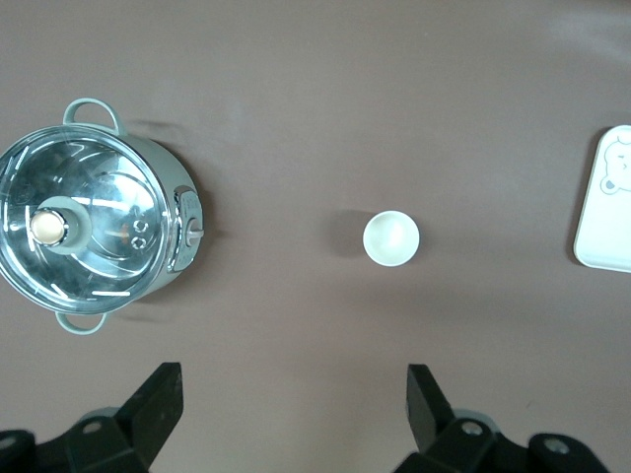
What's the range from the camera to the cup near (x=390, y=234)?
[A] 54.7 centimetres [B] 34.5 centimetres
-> A
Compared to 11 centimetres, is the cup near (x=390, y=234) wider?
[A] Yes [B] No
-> B
